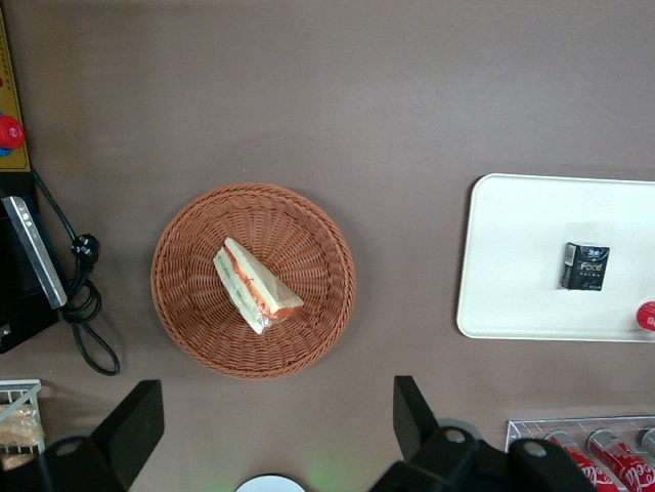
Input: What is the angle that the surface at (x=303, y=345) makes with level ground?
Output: 55°
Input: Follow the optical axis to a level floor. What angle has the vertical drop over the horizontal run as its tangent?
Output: 80°
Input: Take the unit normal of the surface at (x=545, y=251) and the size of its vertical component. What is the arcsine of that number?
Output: 90°
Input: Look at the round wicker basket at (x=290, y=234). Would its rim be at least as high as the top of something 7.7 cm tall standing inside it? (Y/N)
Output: N
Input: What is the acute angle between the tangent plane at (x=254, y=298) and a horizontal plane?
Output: 37°
